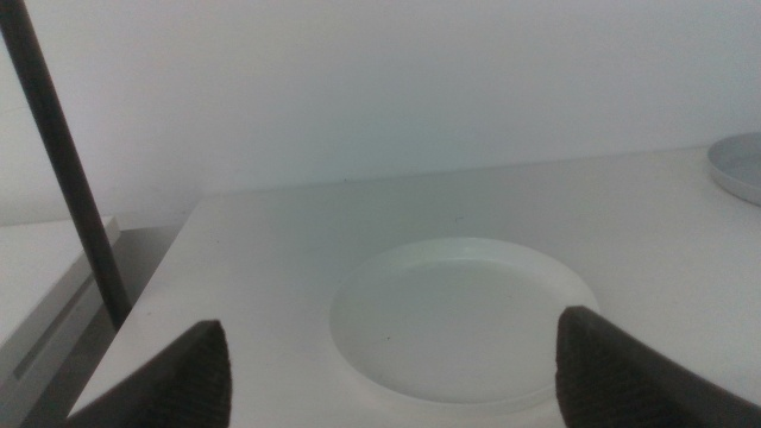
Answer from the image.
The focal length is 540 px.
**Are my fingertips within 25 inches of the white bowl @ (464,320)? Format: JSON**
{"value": true}

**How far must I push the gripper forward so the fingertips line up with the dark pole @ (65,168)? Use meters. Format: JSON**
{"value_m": 0.294}

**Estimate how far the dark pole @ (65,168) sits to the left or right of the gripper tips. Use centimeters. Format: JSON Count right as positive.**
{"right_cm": -23.9}

